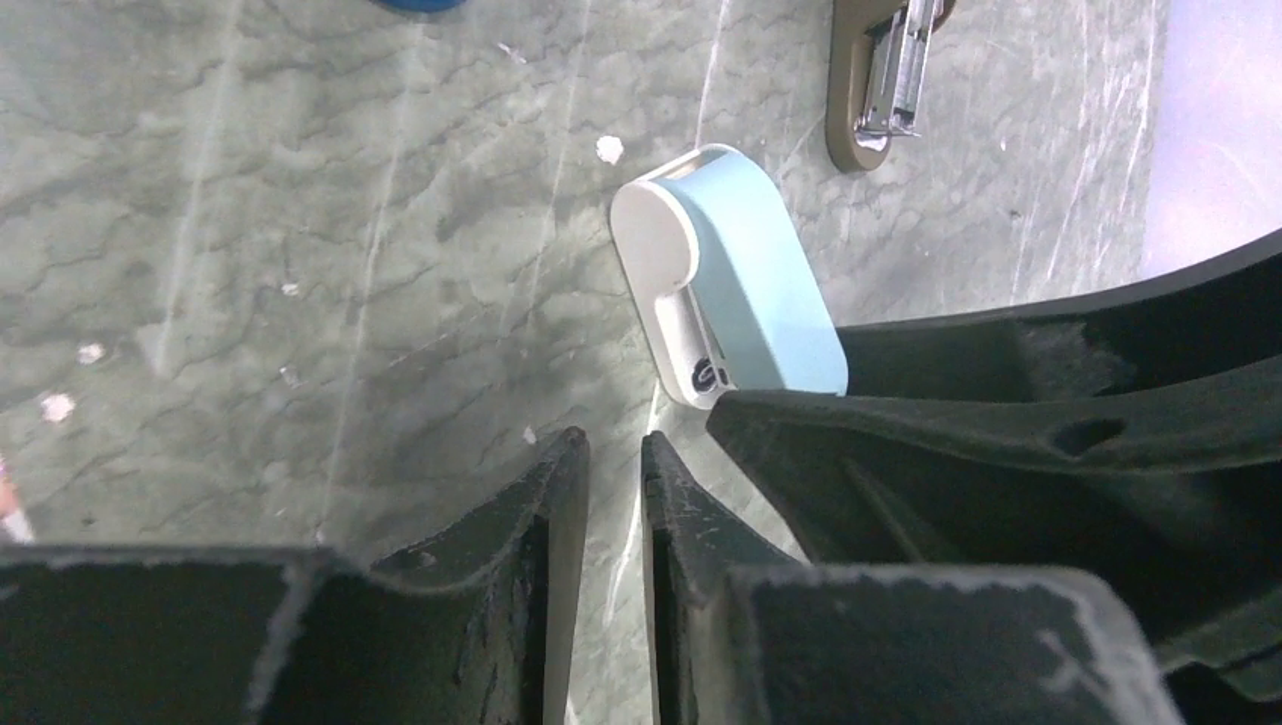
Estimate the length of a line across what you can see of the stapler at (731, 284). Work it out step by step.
Actual size ≈ 4.2 cm
Edges: (641, 319), (805, 257)
Size in pixels = √((805 - 641)² + (319 - 257)²) = 175 px
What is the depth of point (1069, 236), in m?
0.364
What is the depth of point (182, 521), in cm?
10.7
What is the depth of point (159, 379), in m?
0.102
